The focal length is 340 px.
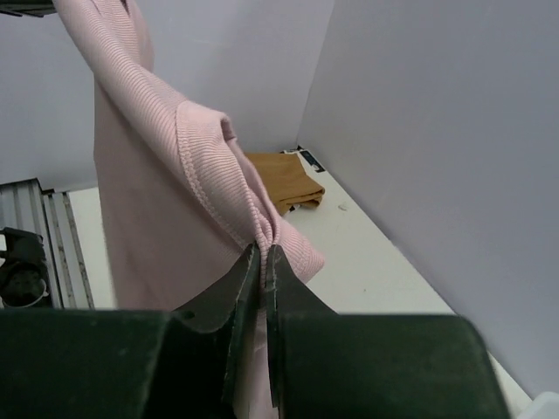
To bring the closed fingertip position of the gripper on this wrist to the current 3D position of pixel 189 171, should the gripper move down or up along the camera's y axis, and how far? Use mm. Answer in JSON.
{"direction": "up", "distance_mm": 36}

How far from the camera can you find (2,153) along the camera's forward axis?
722mm

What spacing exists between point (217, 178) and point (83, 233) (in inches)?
27.99

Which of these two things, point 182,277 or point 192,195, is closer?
point 192,195

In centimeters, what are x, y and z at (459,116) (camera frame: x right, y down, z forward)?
(36.2, -19.8, 68.3)

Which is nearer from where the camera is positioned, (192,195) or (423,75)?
(192,195)

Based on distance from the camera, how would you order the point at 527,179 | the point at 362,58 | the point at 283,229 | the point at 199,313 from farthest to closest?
the point at 362,58 → the point at 527,179 → the point at 283,229 → the point at 199,313

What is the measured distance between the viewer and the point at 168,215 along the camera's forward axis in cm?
20.2

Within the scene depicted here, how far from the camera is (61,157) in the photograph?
0.794 m

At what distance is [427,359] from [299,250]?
0.124 metres

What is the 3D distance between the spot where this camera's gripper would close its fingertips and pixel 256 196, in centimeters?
2.6

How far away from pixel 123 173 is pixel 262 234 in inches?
5.10

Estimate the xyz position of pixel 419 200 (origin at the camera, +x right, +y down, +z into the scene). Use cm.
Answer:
(33.5, -3.5, 81.6)

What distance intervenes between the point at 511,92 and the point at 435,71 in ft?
0.527

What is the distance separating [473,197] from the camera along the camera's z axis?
0.698 m

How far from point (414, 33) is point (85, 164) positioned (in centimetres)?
81.8

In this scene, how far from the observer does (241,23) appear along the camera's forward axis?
785 millimetres

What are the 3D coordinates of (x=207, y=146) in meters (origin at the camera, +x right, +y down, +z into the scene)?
(-0.033, -0.031, 0.155)

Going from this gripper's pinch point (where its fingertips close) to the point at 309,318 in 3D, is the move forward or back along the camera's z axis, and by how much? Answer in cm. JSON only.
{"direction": "back", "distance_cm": 11.6}

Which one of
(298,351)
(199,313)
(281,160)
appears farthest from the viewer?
(281,160)

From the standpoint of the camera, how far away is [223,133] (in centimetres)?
17.1

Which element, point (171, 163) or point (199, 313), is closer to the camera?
point (199, 313)

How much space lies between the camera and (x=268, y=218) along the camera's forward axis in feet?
0.503

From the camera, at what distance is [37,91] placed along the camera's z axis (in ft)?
2.213

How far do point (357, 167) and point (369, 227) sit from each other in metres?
0.173

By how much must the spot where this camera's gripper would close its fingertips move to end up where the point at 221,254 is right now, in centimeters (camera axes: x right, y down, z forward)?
(-2.3, 0.4, 2.5)

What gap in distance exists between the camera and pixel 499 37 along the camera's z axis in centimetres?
59.2
